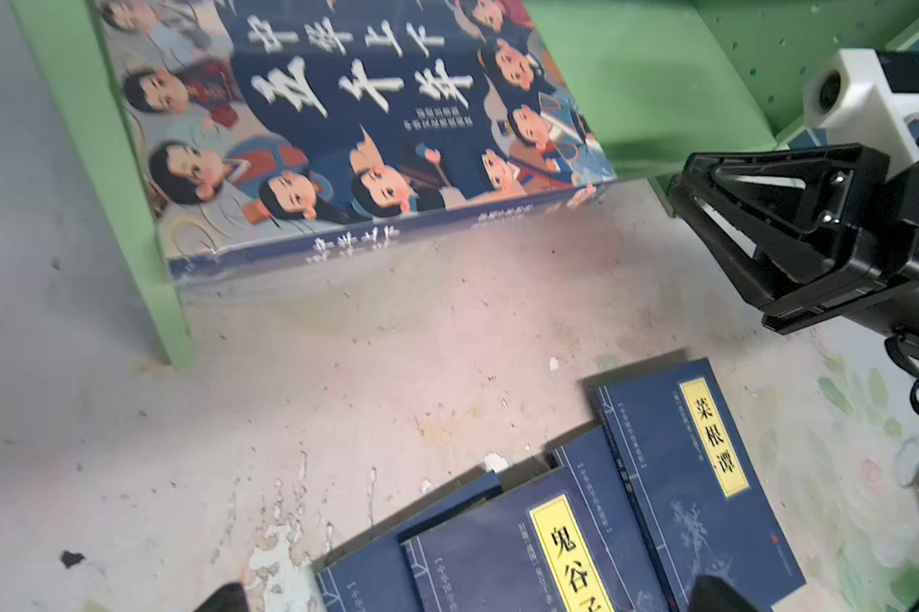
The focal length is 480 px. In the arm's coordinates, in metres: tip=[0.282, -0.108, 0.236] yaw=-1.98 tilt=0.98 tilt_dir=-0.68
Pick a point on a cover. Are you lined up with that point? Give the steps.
Cover: at (349, 103)
Spot straight below the gripper: (313, 591)
Offset right in the image ≈ -0.029 m, ignoring height (the point only appears right of the landing spot because of the viewpoint)
Offset up in the image ≈ 0.192 m
Image right, in the arm's axes = (cos(yaw), sin(yaw)) = (cos(-1.98), sin(-1.98)) = (-0.398, -0.917)
Image up, in the arm's axes = (-sin(yaw), cos(yaw)) = (0.917, -0.398)
Move = offset right · image right + offset up · image up = -0.029 · (-0.398, -0.917) + 0.192 · (0.917, -0.398) = (0.188, -0.050) m
Goal = tip + move = (0.282, -0.108) + (0.188, -0.050) = (0.470, -0.158) m
Length of the move = √(0.188² + (-0.050)²) = 0.195 m
Lined up (within 0.02 m)? 0.195 ≥ 0.02, so no
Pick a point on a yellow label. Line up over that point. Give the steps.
Yellow label: at (589, 609)
Spot straight below the gripper: (313, 591)
Offset right in the image ≈ 0.172 m
Offset up in the image ≈ -0.012 m
Image right, in the arm's axes = (cos(yaw), sin(yaw)) = (cos(-1.98), sin(-1.98)) = (-0.398, -0.917)
Image up, in the arm's axes = (-sin(yaw), cos(yaw)) = (0.917, -0.398)
Move = offset right · image right + offset up · image up = 0.172 · (-0.398, -0.917) + (-0.012) · (0.917, -0.398) = (-0.079, -0.153) m
Goal = tip + move = (0.282, -0.108) + (-0.079, -0.153) = (0.203, -0.261) m
Length of the move = √((-0.079)² + (-0.153)²) = 0.172 m
Lined up to begin with (within 0.02 m)? 0.172 ≥ 0.02, so no
